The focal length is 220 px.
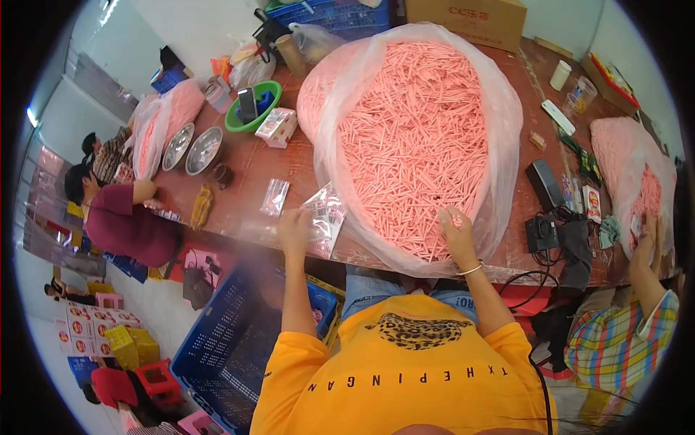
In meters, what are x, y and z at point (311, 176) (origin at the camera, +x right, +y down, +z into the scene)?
(-0.109, -0.110, 0.577)

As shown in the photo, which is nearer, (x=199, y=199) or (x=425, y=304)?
(x=425, y=304)

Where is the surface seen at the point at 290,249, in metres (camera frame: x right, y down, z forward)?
(-0.130, 0.064, 0.445)

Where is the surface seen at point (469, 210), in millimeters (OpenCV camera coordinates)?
(260, -18, 446)

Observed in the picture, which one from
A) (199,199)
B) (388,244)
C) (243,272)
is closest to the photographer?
(388,244)

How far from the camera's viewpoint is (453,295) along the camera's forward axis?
0.56 meters

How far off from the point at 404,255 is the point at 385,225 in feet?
0.27

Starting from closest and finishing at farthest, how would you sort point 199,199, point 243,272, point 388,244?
point 388,244 → point 199,199 → point 243,272

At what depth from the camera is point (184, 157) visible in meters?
0.69

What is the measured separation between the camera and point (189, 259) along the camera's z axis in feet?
2.83

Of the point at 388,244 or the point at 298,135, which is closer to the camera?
the point at 388,244

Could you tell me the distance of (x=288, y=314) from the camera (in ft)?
1.34

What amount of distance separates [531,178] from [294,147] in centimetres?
67.6

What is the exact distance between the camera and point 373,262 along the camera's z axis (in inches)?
19.07

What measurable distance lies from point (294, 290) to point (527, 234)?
538 millimetres

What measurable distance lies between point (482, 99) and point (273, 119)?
55.8cm

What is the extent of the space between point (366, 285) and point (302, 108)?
0.52 meters

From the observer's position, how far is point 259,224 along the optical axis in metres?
0.57

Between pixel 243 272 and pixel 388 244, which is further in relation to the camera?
pixel 243 272

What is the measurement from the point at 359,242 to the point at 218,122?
0.84 metres

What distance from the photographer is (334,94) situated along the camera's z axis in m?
0.46

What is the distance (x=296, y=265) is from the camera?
0.43 meters

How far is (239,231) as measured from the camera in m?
0.58
